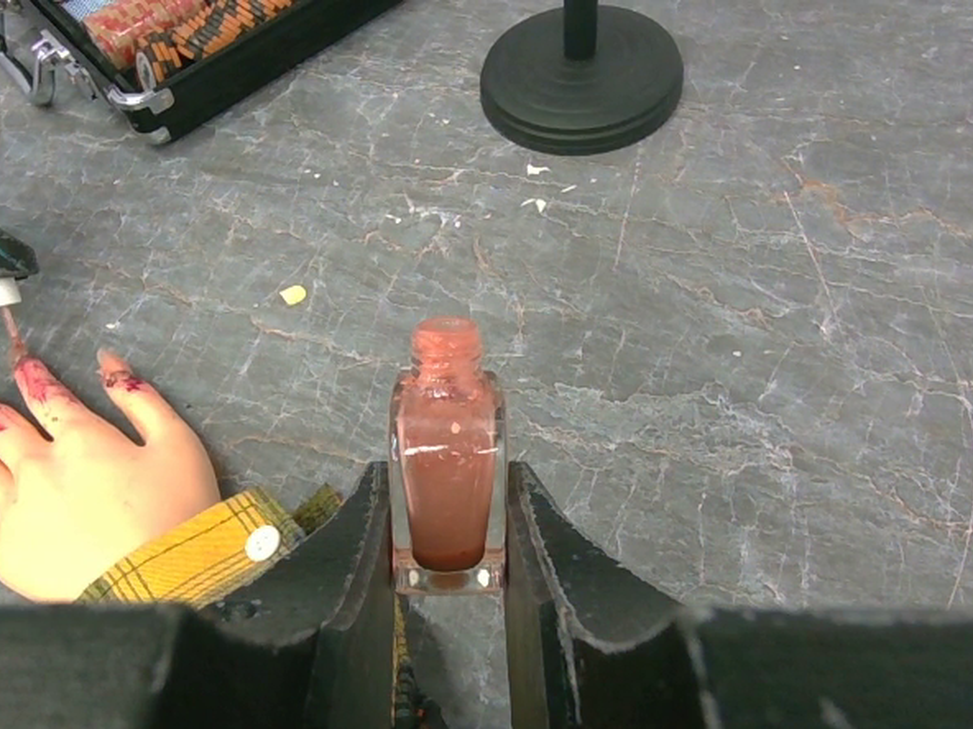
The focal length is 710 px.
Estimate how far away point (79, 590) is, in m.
0.25
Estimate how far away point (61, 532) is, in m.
0.26
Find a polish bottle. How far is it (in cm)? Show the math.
Position in the image: (447, 458)
Endpoints: (447, 317), (447, 593)
Span in pixels = 593 - 317 = 276 px
Actual span ≈ 4.8 cm
Depth = focal length * actual span / span in pixels = 710 * 4.8 / 276 = 12.3 cm
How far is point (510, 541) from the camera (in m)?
0.12
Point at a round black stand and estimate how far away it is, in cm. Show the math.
Position in the image: (584, 66)
Endpoints: (480, 77), (682, 77)
Span in pixels = 682 - 480 = 202 px
Actual span ≈ 10.7 cm
Depth = focal length * actual span / span in pixels = 710 * 10.7 / 202 = 37.6 cm
